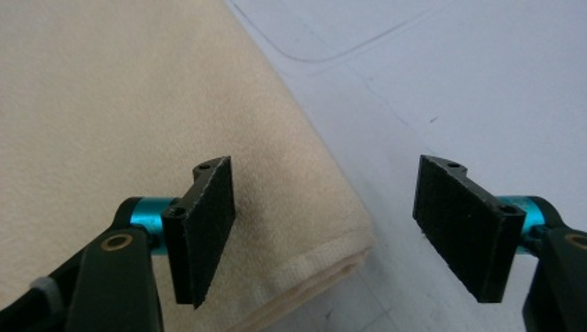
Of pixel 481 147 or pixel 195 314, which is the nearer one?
pixel 195 314

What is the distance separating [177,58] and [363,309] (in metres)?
0.149

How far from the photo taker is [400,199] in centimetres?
12.4

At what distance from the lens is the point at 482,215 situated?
0.228 ft

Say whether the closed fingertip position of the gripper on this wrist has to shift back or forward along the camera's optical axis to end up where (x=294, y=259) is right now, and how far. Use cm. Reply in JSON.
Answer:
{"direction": "back", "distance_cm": 2.4}

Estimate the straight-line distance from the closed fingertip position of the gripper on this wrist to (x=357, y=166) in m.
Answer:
0.029

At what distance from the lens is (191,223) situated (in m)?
0.069

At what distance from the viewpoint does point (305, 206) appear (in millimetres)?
95

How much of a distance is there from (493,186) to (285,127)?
90 mm

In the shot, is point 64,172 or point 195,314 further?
point 64,172

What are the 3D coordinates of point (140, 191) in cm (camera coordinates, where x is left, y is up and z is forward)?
(5.9, -1.0, 11.7)

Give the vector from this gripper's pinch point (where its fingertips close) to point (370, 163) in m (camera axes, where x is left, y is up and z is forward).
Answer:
(-0.025, 0.009, 0.020)

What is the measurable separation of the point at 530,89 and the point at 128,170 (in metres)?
0.190

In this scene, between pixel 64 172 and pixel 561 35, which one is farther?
pixel 561 35

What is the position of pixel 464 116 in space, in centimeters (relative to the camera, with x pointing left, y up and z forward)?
(-8.1, 2.3, 14.0)

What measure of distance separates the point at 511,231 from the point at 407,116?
0.283ft

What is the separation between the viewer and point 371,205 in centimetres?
12.3

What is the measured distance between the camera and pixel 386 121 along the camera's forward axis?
0.465 ft

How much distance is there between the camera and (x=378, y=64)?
0.516 ft

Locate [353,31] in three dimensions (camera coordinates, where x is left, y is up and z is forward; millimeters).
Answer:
(-35, 77, 170)

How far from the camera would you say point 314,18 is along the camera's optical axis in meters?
0.176

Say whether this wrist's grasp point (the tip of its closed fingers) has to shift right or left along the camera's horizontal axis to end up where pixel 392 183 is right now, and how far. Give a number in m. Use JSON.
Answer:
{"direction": "right", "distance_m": 0.034}

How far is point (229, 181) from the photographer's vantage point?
0.097 meters

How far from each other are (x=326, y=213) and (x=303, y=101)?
0.073 metres

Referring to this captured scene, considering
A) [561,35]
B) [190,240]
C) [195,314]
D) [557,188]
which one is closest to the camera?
[190,240]

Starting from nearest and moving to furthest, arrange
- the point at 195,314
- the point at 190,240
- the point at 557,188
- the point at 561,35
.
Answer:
1. the point at 190,240
2. the point at 195,314
3. the point at 557,188
4. the point at 561,35

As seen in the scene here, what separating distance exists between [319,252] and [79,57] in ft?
0.597
